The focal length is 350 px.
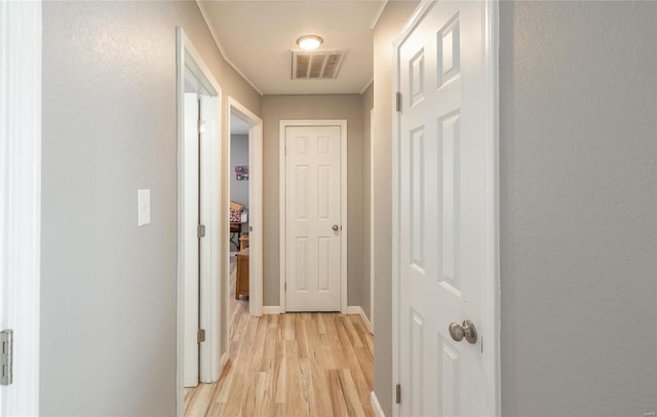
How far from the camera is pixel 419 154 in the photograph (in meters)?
1.40

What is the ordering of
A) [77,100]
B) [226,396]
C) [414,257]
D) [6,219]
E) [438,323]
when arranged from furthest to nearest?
[226,396] > [414,257] > [438,323] > [77,100] > [6,219]

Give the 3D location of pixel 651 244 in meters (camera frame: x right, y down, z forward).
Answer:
(0.48, 0.05, 0.52)

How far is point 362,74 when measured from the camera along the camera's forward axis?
312 centimetres

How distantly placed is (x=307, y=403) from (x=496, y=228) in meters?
1.80

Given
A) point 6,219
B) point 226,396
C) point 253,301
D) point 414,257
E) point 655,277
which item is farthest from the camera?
point 253,301

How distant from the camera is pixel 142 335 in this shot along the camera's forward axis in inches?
49.2

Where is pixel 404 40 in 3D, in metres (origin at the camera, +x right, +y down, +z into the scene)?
(0.34, -0.75, 1.54)

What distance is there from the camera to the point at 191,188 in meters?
2.31

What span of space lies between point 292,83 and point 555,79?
2.93 m

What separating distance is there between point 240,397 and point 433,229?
173 centimetres

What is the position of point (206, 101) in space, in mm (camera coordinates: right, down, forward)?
(-842, -743, 2389)

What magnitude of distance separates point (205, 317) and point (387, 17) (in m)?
2.17

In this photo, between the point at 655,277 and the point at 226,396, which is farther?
the point at 226,396

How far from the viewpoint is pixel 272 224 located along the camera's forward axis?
3715 mm

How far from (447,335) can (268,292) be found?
2.80 m

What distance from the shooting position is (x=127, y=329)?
44.5 inches

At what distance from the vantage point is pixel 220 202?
246cm

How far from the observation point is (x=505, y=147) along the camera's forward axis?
33.5 inches

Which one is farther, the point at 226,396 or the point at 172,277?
the point at 226,396

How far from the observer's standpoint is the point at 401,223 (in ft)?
5.24

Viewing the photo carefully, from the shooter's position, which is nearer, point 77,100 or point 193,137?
point 77,100

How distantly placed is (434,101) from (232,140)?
22.0 ft
